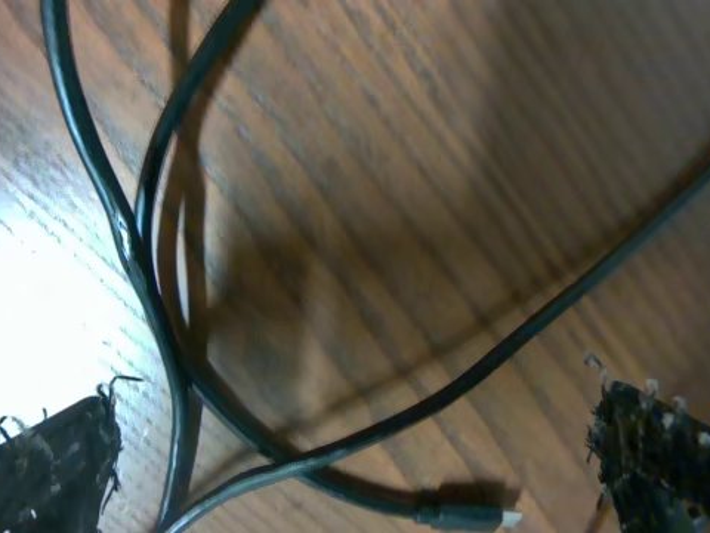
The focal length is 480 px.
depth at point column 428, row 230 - 13.6 cm
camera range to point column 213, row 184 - 12.3 cm
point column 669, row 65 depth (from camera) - 14.1 cm
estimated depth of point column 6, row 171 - 11.3 cm
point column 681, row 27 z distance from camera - 13.9 cm
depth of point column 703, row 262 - 15.6 cm
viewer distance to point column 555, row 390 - 15.4 cm
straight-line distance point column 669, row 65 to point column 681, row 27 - 1.1 cm
